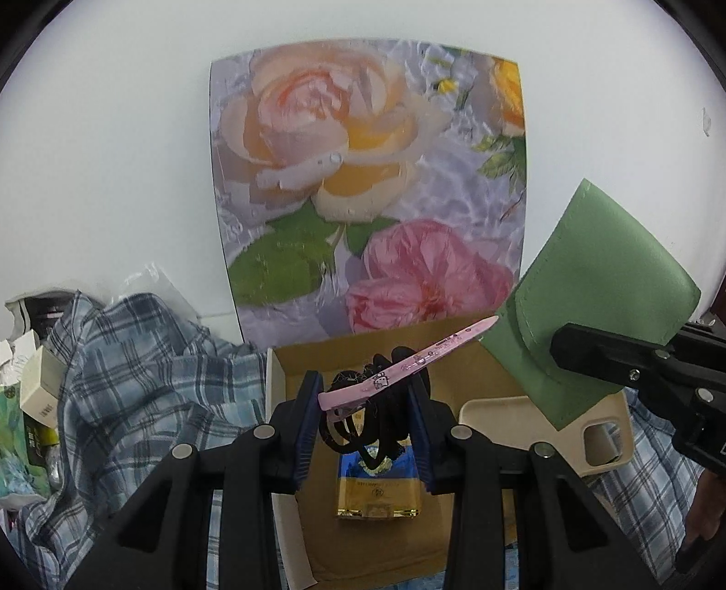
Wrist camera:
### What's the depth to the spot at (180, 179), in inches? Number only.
8.9

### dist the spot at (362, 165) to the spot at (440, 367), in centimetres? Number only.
18.8

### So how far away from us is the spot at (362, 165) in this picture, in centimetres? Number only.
21.6

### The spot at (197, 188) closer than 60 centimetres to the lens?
Yes

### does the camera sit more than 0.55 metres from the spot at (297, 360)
No

